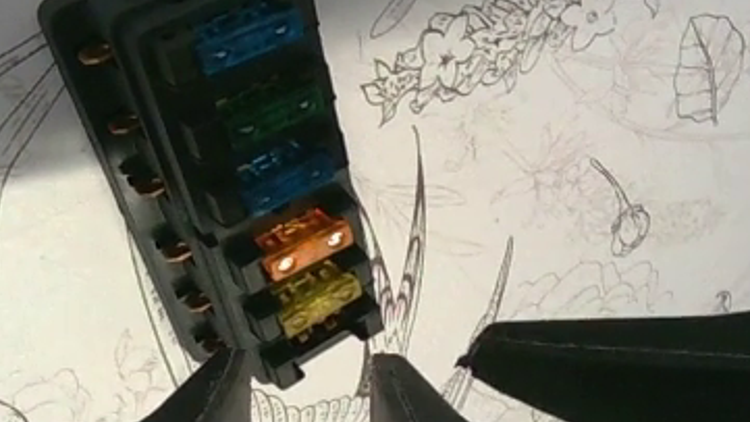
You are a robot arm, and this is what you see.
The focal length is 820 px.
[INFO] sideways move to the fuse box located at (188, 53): left 16 millimetres
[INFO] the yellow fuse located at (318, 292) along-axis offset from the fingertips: 27 millimetres
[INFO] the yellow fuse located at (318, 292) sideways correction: right 7 millimetres
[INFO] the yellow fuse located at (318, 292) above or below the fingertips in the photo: above
